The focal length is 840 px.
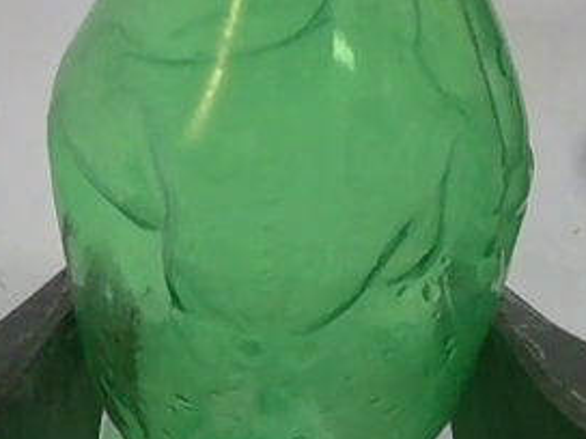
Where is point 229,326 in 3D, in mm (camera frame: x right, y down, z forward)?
(-7, 12, 100)

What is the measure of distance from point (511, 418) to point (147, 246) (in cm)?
4.9

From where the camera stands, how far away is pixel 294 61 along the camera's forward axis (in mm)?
87

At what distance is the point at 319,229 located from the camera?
9.2 centimetres

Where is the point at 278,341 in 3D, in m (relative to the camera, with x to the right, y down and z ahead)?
(-0.002, 0.014, 0.100)

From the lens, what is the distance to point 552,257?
297mm

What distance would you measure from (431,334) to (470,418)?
0.086 feet

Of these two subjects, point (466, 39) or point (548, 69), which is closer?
point (466, 39)

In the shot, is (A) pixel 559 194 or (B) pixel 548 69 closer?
(A) pixel 559 194

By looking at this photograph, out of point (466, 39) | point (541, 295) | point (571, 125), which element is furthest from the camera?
point (571, 125)

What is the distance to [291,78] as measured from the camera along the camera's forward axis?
0.09 meters

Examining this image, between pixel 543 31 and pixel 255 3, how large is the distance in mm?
272

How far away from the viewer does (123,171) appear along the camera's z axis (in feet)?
0.32

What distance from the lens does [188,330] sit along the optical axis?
10.2 cm

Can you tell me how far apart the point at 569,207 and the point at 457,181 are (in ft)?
0.73

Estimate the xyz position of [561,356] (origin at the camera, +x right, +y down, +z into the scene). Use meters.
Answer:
(0.032, 0.016, 0.101)

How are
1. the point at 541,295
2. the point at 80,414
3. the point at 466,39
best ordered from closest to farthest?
the point at 466,39 < the point at 80,414 < the point at 541,295

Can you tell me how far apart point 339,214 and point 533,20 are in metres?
0.27

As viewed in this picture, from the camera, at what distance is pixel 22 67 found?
388 mm

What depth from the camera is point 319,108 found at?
8.8 centimetres

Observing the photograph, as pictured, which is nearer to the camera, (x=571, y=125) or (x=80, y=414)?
(x=80, y=414)

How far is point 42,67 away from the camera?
38.5cm
